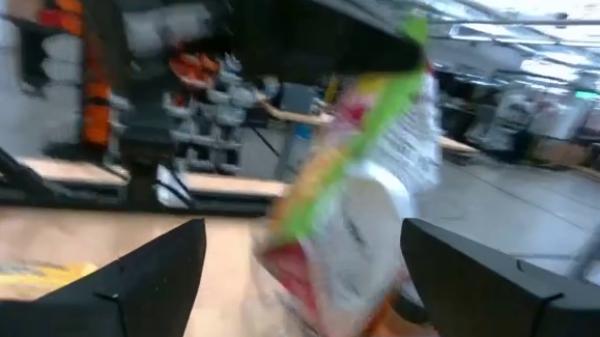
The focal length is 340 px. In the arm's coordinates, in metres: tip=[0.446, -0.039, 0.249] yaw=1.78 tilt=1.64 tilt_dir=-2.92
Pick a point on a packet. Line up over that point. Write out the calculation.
Packet: pixel (361, 193)
Going straight down, the gripper lands: below the picture
Gap right in the picture ≈ 0.023 m
Gap up in the picture ≈ 0.023 m
Picture right, in the arm's axes = (cos(yaw), sin(yaw)) = (cos(1.78), sin(1.78)) = (-0.208, 0.978)
Picture up, in the arm's axes = (-sin(yaw), cos(yaw)) = (-0.978, -0.208)
Move = gap right · picture right + gap up · picture up = 0.023 · (-0.208, 0.978) + 0.023 · (-0.978, -0.208) = (-0.027, 0.018) m
New position = tip + move = (0.446, -0.039) + (-0.027, 0.018) = (0.419, -0.021) m
Distance to move = √((-0.027)² + 0.018²) = 0.032 m
Lined up before the move (within 0.02 m)? 0.032 ≥ 0.02, so no
